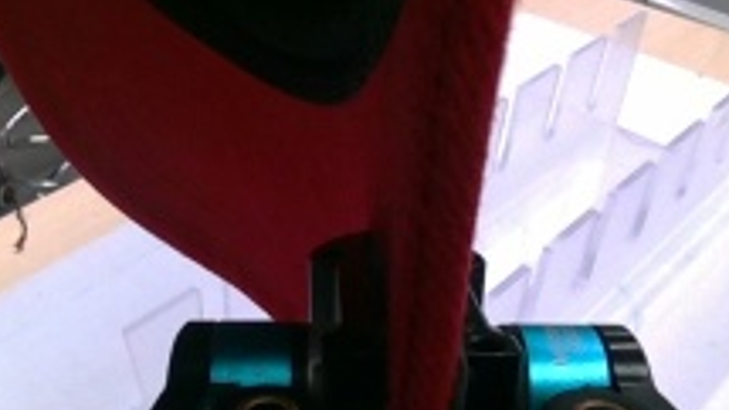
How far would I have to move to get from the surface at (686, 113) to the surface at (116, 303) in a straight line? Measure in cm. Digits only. 32.0
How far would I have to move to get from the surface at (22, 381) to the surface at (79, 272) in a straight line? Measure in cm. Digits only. 5.9
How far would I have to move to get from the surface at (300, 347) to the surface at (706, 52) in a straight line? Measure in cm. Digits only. 49.2
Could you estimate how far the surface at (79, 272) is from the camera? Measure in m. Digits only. 0.312
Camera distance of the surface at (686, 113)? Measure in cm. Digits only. 42.3
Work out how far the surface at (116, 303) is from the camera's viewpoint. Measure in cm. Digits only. 30.0
